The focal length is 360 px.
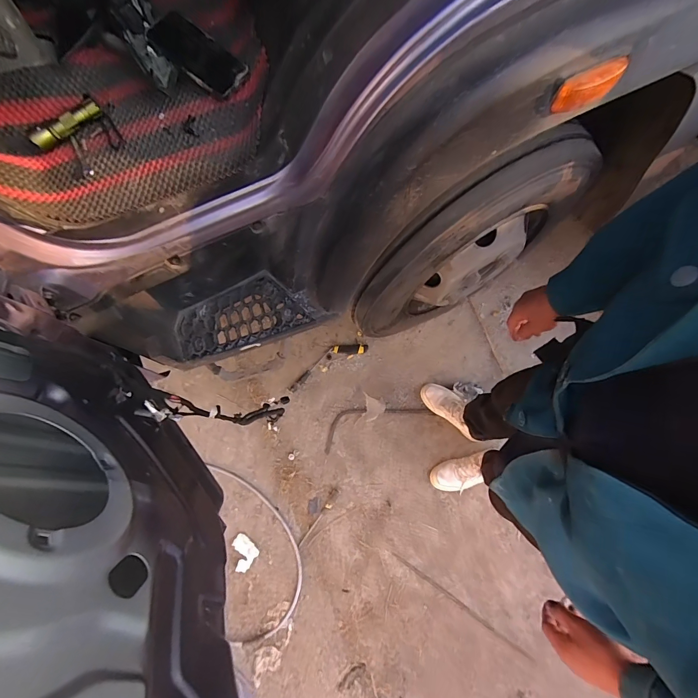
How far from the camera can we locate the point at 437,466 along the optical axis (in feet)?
4.380

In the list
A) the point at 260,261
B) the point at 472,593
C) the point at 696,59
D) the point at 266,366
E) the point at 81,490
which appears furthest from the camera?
the point at 472,593

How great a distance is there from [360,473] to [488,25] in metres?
1.284

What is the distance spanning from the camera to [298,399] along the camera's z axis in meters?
1.450

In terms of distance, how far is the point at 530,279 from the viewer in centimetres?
151.7

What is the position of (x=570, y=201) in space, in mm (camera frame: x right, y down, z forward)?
(680, -454, 1093)

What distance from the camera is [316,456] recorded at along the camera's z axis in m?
1.397

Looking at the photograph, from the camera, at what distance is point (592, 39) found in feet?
1.502

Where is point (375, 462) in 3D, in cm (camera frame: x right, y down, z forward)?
(10.3, 44.1, 137.8)

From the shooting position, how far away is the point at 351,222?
24.78 inches

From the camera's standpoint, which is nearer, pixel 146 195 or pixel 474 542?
pixel 146 195

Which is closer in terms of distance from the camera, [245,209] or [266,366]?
[245,209]

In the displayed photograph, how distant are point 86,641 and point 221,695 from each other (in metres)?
0.137

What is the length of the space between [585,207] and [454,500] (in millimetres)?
1099

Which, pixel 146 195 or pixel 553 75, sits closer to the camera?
pixel 553 75

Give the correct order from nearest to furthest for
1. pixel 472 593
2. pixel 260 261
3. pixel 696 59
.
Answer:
pixel 696 59 → pixel 260 261 → pixel 472 593

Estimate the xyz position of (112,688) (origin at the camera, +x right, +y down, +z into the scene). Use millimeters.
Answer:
(-153, 219, 229)

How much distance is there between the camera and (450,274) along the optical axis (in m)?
1.008

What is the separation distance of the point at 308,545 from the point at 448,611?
1.764 feet

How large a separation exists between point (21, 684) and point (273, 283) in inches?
32.20

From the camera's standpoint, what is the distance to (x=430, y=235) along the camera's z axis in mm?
813

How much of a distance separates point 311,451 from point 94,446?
42.62 inches

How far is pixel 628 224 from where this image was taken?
18.85 inches
